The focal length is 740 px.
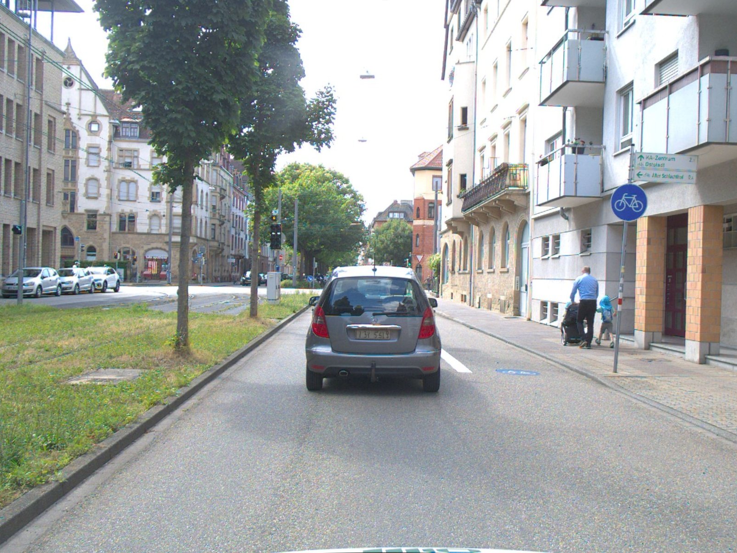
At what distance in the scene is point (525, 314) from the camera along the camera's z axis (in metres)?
28.6

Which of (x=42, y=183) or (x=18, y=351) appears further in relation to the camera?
(x=42, y=183)

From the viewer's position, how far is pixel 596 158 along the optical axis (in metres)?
19.1

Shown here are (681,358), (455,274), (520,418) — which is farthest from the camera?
(455,274)

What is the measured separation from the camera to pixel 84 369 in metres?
10.5

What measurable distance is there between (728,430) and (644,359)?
636 centimetres

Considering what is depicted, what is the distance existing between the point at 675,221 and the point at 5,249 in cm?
3778

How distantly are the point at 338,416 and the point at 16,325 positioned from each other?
1252 cm

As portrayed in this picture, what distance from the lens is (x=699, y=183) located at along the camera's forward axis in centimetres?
1395

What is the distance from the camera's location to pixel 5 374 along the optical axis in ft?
32.1

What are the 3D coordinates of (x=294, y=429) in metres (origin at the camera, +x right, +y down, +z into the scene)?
(-0.74, 1.44, 7.39)

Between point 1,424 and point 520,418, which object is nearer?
point 1,424

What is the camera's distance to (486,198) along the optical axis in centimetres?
3199

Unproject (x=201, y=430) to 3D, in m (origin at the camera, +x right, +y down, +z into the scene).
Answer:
(-1.60, 1.41, 7.17)

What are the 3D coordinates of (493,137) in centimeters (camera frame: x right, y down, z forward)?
(579, -614, 3430)

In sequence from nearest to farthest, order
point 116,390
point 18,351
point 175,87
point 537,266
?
point 116,390 → point 175,87 → point 18,351 → point 537,266

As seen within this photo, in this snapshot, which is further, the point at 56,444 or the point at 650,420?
the point at 650,420

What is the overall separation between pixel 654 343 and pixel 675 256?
3.41 metres

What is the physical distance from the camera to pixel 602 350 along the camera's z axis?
1596 centimetres

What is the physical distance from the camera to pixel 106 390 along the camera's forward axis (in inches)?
346

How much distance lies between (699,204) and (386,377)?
26.5 feet

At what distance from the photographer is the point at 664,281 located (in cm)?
1625

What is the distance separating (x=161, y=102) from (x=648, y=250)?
1079 cm
